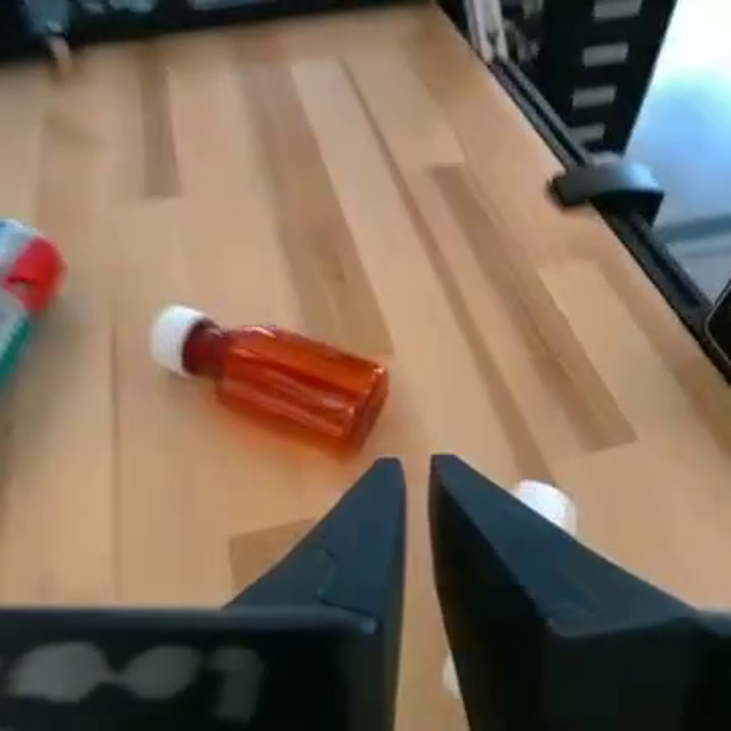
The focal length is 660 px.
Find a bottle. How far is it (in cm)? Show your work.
Location: (287, 382)
Edges: (153, 331), (378, 414)
Size in pixels = √((378 - 153)² + (414 - 331)²) = 240 px
True size ≈ 10.8 cm
Distance from the camera = focal length · true size / size in pixels = 660 · 10.8 / 240 = 29.7 cm
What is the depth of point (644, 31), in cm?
62.0
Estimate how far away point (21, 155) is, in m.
0.434
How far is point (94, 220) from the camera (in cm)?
38.9
